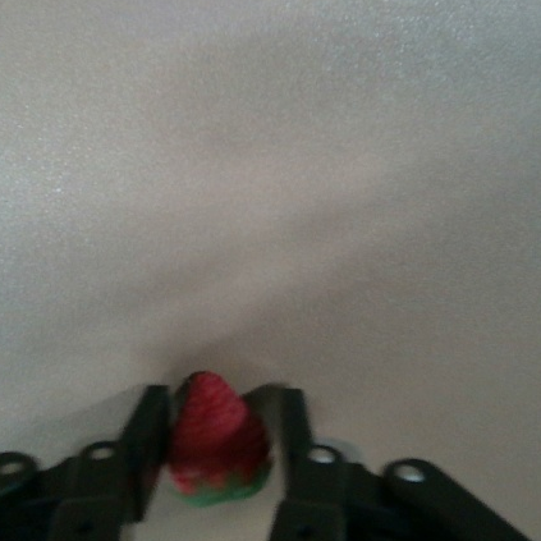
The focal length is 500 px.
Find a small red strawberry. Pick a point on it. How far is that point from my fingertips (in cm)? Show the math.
Where the fingertips would meet: pixel (223, 434), depth ≈ 16.4 cm
Small red strawberry: pixel (220, 445), depth ≈ 14.1 cm
Forward = object depth − fingertip depth = 14.1 − 16.4 = -2.3 cm
Right of the fingertips ≈ 0.1 cm
Down from the fingertips ≈ -0.5 cm
Distance = √(forward² + right² + down²) = √((-2.3)² + 0.1² + (-0.5)²) = 2.4 cm
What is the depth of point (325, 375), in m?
0.160
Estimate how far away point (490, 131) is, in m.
0.146
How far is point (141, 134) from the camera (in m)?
0.141
